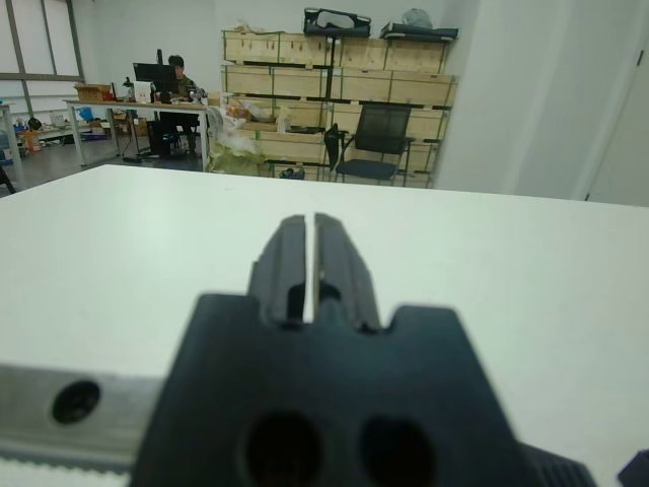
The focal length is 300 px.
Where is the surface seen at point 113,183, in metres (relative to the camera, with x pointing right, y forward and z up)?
(-0.345, 0.532, 0.110)

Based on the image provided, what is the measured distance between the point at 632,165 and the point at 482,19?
5.029ft

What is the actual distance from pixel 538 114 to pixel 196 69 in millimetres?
3886

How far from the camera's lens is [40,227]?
0.356 m

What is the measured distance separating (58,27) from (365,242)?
6.050 metres

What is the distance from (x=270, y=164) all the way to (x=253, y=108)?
2.050ft

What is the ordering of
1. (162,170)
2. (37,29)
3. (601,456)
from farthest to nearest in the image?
(37,29)
(162,170)
(601,456)

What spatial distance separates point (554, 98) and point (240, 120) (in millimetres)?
2683

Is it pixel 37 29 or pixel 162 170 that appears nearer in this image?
pixel 162 170

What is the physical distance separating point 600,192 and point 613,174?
0.164 m

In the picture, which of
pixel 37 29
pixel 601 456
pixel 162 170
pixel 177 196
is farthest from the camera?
pixel 37 29

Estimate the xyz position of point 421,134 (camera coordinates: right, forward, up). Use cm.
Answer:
(115.1, 299.9, 110.6)

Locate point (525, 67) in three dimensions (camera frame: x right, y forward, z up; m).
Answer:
(1.723, 2.315, 1.394)

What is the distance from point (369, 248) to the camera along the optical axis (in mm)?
357

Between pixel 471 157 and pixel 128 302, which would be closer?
pixel 128 302

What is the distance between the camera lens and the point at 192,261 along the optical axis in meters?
0.306

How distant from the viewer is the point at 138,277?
10.83 inches

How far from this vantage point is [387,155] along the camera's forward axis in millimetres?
2956

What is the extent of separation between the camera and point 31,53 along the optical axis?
3.877 metres

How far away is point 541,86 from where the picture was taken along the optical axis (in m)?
2.325

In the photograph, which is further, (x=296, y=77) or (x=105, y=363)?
(x=296, y=77)

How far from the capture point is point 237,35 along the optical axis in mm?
3030

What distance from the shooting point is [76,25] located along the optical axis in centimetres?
410.1
